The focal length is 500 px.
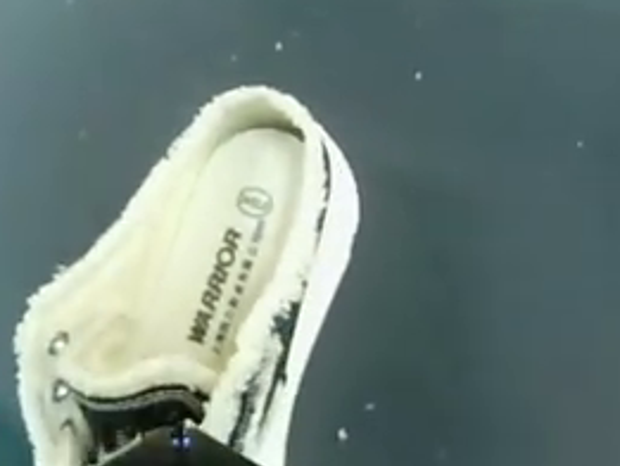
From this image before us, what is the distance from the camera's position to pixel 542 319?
19.4 centimetres

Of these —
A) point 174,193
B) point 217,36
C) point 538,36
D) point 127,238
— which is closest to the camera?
point 127,238

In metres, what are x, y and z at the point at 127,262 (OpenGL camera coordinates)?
(-0.066, -0.011, -0.175)

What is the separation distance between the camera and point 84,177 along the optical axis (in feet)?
0.89

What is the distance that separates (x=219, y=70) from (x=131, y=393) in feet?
0.61

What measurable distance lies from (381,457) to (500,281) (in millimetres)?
89

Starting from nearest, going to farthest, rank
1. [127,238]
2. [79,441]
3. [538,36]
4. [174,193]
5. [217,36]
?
[79,441] → [127,238] → [174,193] → [538,36] → [217,36]

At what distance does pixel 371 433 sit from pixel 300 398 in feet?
0.12

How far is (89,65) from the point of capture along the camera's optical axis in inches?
11.44

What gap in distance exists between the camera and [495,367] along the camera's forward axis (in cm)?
19.6

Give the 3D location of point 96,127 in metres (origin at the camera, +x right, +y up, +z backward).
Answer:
(-0.125, 0.065, -0.277)

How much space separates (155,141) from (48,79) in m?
0.11

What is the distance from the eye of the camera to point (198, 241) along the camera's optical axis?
206 millimetres

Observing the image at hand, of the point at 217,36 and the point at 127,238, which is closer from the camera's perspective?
the point at 127,238

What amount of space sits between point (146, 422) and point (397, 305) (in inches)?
4.62

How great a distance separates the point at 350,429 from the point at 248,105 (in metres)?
0.14

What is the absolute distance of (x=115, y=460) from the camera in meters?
0.09

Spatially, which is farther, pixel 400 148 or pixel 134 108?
pixel 134 108

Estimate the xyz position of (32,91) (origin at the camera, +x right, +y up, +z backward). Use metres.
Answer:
(-0.189, 0.103, -0.303)

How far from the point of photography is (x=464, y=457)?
0.19 metres

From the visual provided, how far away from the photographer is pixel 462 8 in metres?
0.23

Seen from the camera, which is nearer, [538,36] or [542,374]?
[542,374]

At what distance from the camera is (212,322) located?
0.657 feet
